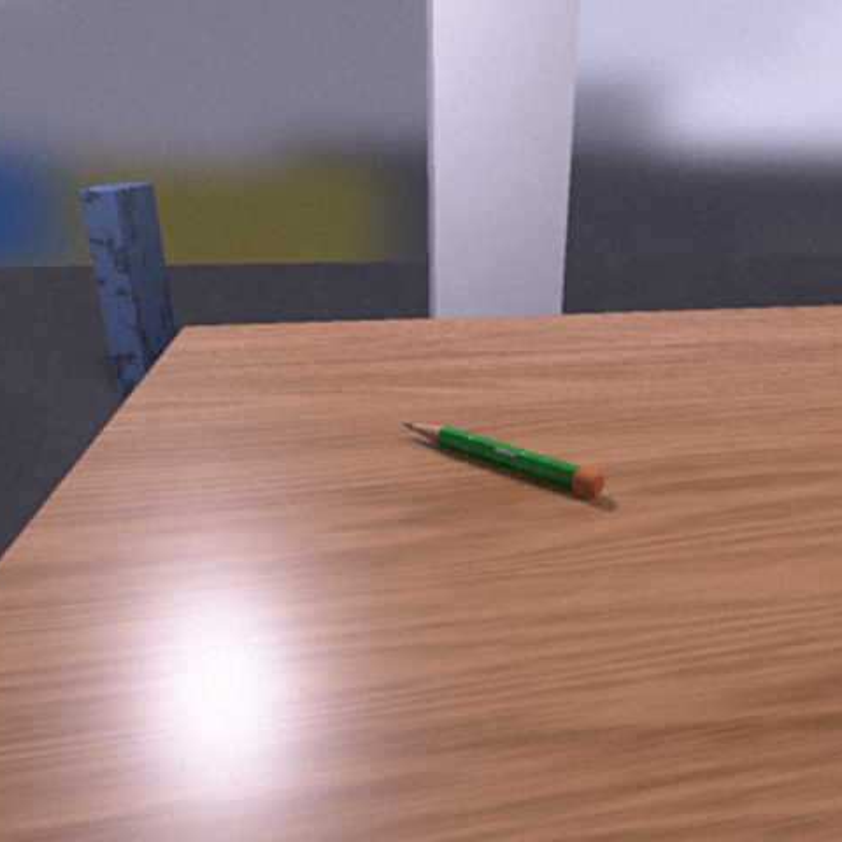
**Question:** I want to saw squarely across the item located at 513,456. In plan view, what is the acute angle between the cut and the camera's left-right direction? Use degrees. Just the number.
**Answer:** 48

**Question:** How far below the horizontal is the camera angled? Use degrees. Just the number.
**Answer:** 22

